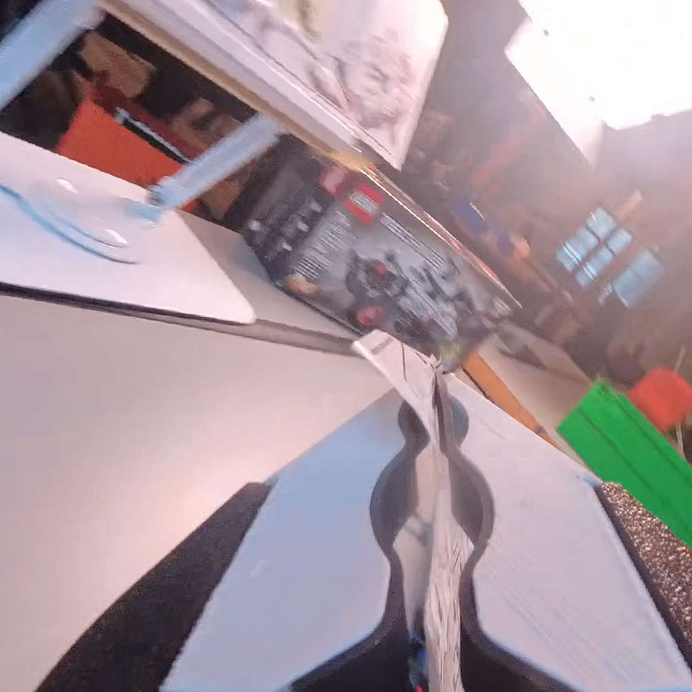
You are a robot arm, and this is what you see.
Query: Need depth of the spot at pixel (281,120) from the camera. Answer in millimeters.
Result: 418mm
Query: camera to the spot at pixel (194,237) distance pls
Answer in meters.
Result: 0.558m
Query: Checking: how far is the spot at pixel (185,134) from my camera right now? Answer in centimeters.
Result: 225.8cm
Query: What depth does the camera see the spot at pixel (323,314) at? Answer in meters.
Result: 0.640m
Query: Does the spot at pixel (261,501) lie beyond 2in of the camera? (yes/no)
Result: yes
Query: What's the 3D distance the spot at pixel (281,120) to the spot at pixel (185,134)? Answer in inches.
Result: 78.0in
